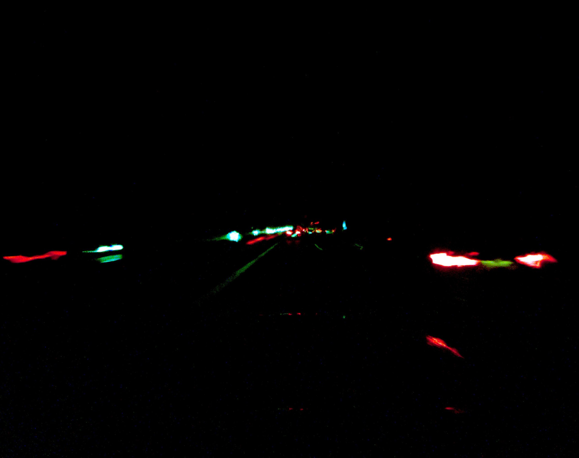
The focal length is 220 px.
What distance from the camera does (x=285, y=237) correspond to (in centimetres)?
2969

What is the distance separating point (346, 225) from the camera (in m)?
65.2

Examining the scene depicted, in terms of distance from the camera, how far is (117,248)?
24399mm

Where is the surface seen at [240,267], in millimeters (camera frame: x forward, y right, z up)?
(8487, -2077, -1530)

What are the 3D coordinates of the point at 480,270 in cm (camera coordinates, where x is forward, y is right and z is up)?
(256, 221, -50)

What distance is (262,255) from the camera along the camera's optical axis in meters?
12.7

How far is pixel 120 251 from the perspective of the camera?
24.5 m

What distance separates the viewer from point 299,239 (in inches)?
1169

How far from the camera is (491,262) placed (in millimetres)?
2493

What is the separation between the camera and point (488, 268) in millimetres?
2516

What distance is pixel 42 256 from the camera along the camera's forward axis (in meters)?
13.4

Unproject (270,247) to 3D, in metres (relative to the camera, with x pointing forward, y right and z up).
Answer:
(18.64, -1.96, -1.65)

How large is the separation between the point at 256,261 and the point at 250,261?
0.56 m

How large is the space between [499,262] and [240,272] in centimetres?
698
